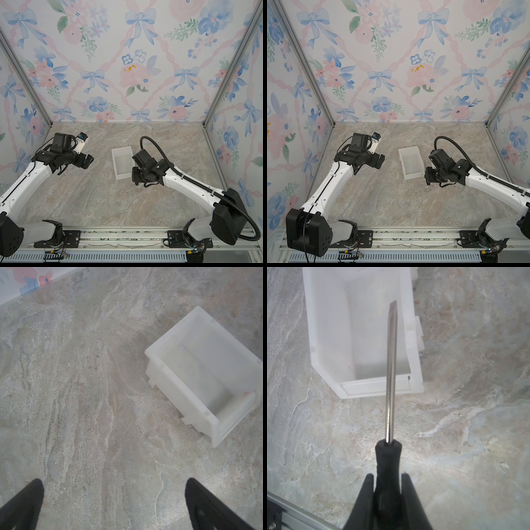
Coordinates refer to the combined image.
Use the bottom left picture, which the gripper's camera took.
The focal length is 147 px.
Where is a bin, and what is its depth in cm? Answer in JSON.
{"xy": [202, 374], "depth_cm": 29.0}
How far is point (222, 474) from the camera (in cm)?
25.0
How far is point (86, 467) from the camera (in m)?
0.263
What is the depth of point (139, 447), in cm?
26.6
